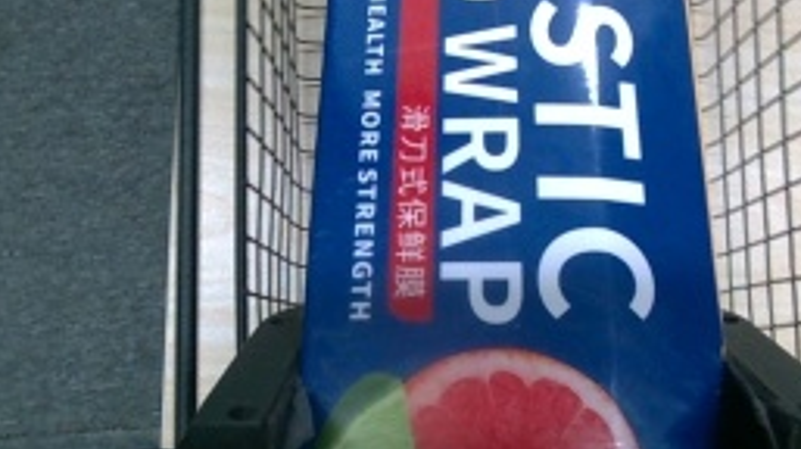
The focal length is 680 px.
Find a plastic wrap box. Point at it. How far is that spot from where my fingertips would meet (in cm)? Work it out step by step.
Where the fingertips would meet: at (491, 354), depth ≈ 11.4 cm
Plastic wrap box: at (506, 247), depth ≈ 8.4 cm
Ahead = object depth - fingertip depth = 8.4 - 11.4 = -3.0 cm
Right of the fingertips ≈ -0.1 cm
Down from the fingertips ≈ -1.5 cm
Straight-line distance = √(ahead² + right² + down²) = √((-3.0)² + (-0.1)² + (-1.5)²) = 3.4 cm
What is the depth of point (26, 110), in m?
0.928
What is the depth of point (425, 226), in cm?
8.6
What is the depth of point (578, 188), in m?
0.087
